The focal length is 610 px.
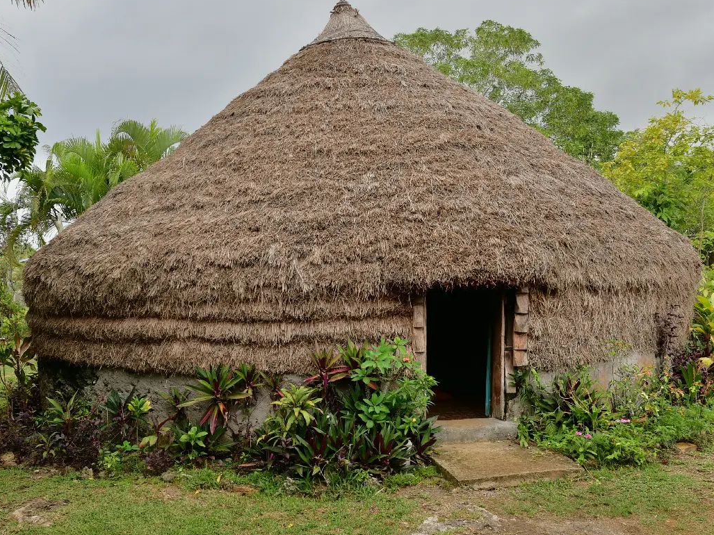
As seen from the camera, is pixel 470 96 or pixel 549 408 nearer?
pixel 549 408

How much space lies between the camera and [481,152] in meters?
7.65

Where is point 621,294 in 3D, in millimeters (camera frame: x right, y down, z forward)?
(3097, 315, 7336)

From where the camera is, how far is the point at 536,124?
20362 mm

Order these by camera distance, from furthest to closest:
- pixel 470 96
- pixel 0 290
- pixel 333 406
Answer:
pixel 0 290, pixel 470 96, pixel 333 406

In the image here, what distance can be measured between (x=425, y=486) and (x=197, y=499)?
2.10m

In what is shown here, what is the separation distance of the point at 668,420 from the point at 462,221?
324 cm

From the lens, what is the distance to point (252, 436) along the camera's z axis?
6.32 m

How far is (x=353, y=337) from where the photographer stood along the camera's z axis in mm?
6369

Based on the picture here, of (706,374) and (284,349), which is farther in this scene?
(706,374)

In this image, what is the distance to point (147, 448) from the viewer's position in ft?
20.7

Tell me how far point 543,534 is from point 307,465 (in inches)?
83.2

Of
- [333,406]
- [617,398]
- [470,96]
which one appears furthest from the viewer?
[470,96]

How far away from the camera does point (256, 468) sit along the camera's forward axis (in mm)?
6003

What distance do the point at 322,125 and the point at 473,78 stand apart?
13.3 m

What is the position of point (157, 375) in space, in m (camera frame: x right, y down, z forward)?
(-2.24, 1.21, 6.69)

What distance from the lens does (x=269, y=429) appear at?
6.01m

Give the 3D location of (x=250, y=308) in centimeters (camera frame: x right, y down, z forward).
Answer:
(-112, 43, 634)

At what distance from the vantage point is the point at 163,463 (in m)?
6.11

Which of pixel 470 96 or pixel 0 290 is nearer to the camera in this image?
pixel 470 96

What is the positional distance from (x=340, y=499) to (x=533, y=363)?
275cm

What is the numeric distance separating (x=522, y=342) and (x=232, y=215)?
3557 mm

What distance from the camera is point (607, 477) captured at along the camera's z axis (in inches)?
234
